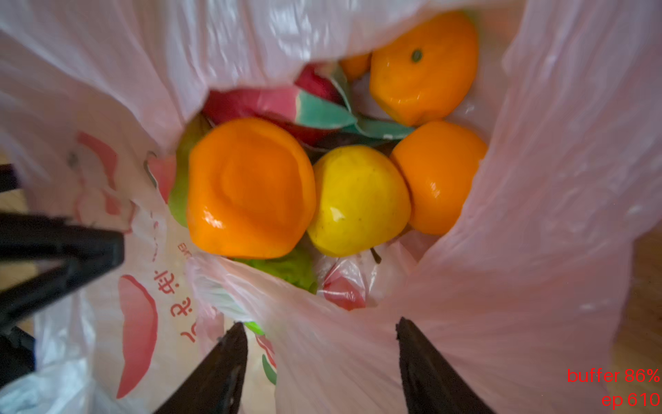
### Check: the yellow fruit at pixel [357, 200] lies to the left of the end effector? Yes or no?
no

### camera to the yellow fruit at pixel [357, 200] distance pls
135mm

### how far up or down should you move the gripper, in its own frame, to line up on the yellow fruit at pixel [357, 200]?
27mm up

